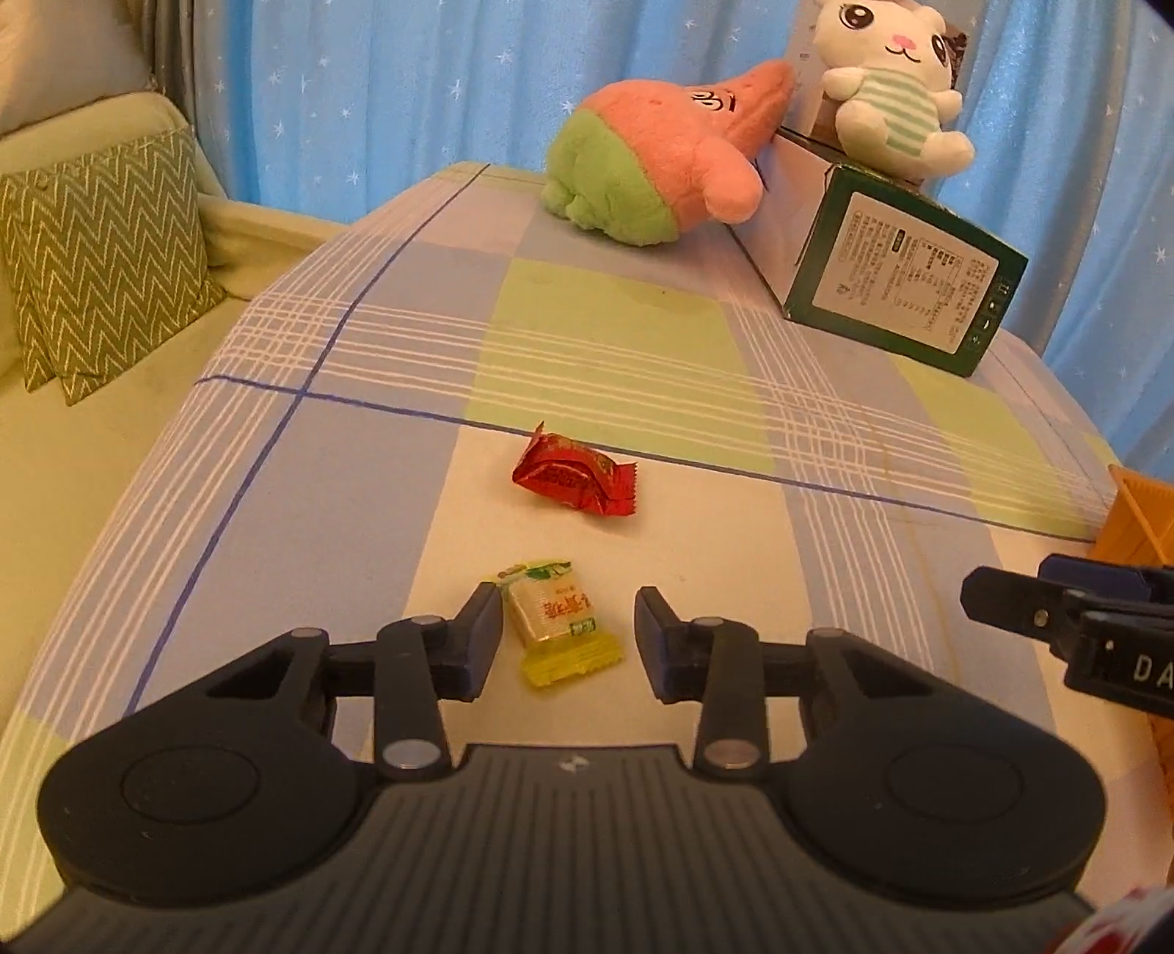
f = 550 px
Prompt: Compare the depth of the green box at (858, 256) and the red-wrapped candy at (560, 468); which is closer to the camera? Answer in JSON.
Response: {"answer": "red-wrapped candy"}

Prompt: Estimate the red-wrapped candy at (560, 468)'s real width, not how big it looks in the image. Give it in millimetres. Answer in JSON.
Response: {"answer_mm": 23}

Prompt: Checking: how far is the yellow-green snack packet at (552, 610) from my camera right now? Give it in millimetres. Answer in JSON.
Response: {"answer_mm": 164}

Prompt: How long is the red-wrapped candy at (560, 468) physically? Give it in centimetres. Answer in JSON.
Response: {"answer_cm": 4.5}

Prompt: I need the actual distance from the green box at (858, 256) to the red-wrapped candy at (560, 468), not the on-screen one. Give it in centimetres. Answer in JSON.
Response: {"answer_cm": 28.8}

